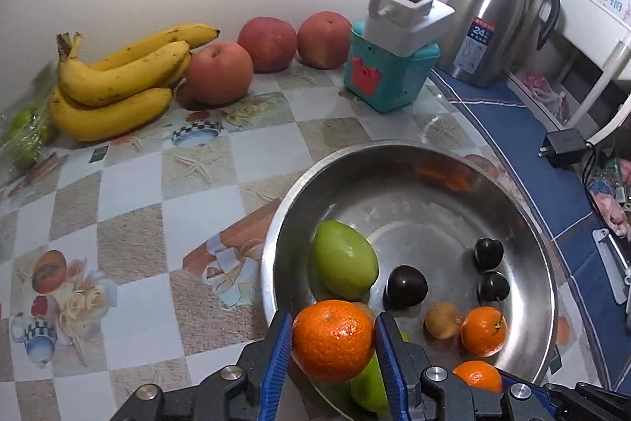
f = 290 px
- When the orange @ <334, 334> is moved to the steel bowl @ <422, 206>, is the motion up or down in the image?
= up
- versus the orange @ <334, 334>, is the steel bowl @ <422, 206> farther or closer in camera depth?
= farther
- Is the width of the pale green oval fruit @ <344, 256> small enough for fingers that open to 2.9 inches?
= Yes.
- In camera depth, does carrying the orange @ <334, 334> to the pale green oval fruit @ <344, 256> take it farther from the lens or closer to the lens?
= farther
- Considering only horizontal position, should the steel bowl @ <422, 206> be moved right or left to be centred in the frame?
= left
